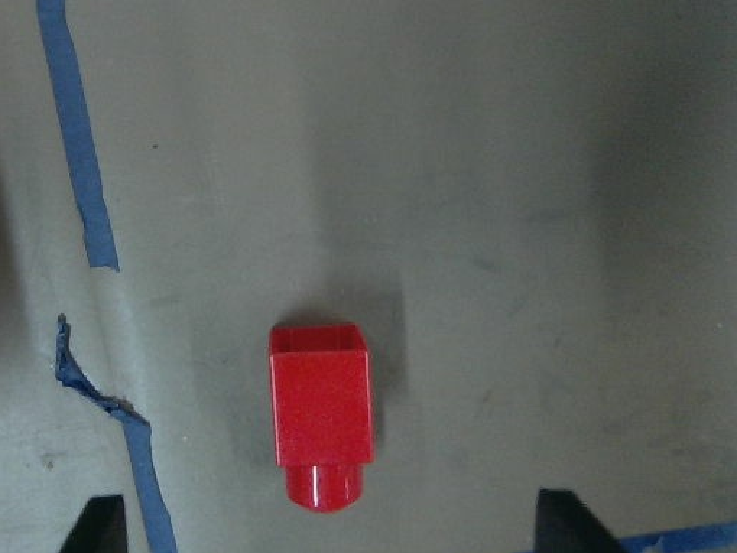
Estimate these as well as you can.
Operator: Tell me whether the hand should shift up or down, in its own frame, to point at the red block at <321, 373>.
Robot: up
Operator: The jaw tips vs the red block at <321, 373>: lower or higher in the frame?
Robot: lower
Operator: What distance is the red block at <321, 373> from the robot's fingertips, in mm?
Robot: 54 millimeters
